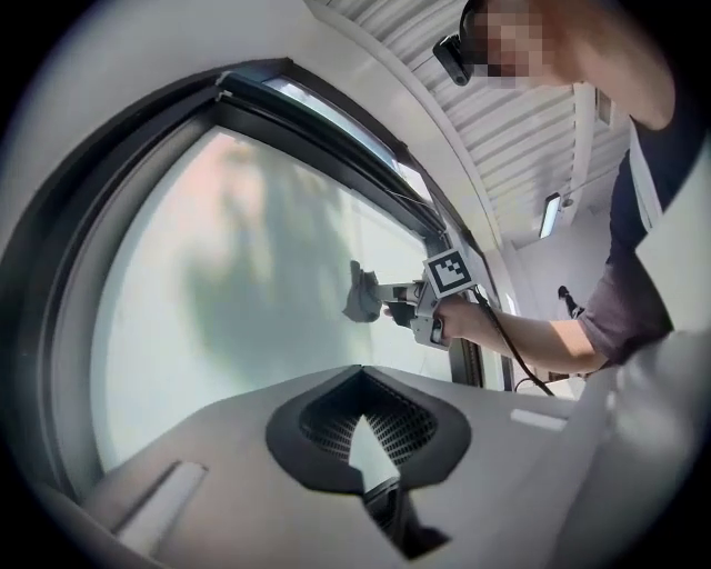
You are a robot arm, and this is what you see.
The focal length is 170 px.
Q1. please estimate depth for point x=474, y=151
A1. 1.282 meters

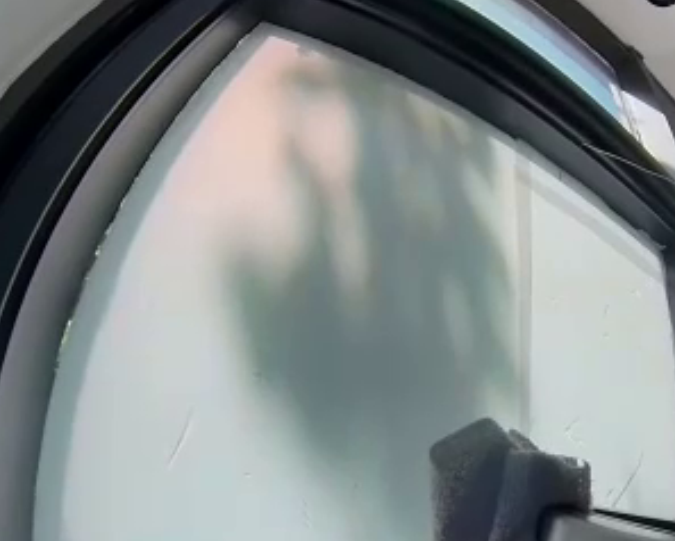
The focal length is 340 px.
Q2. please estimate depth for point x=223, y=512
A2. 0.208 meters

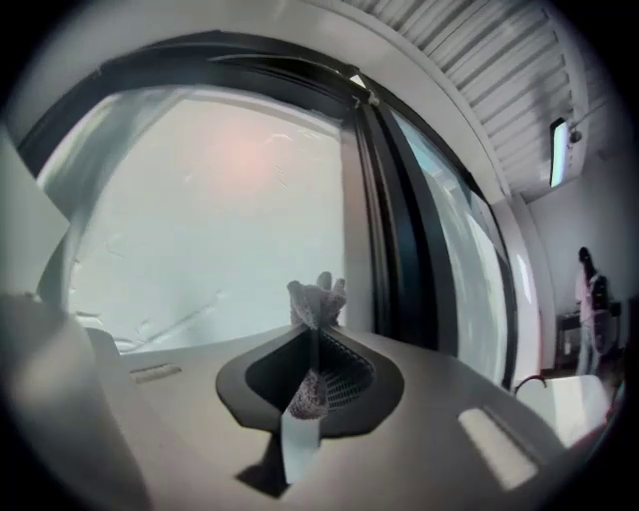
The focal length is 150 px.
Q3. please estimate depth for point x=194, y=336
A3. 0.118 meters

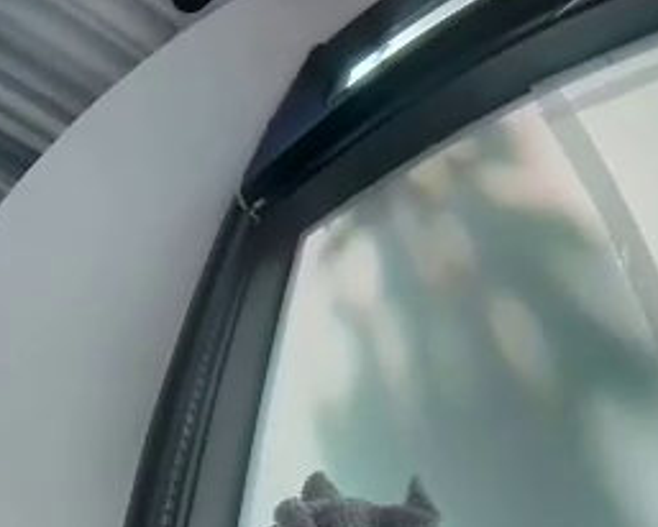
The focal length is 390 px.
Q4. please estimate depth for point x=457, y=165
A4. 0.451 meters

